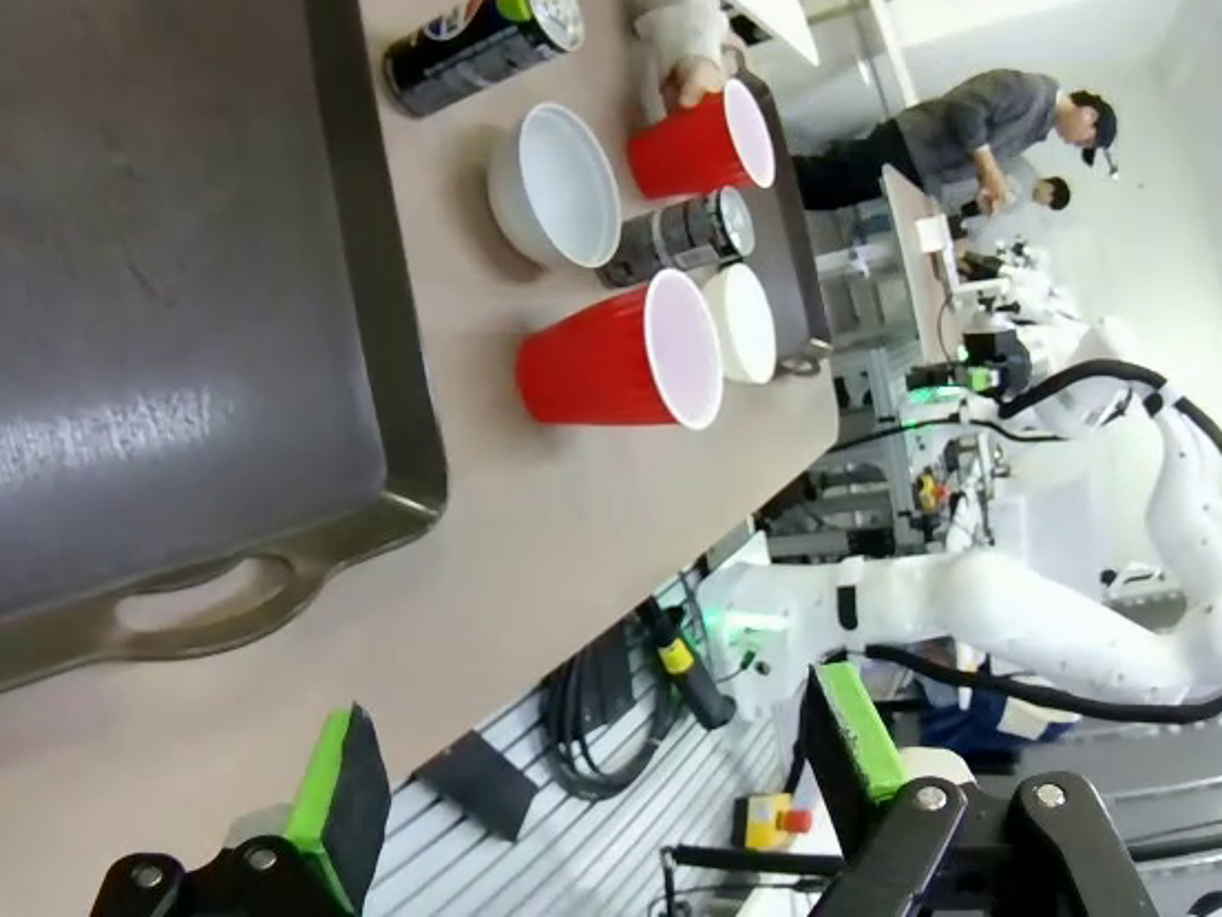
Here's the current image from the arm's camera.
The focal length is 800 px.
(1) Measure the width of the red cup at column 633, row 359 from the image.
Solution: 7.8 cm
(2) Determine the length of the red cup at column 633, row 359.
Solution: 13.0 cm
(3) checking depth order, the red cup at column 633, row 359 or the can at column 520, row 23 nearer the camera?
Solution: the can
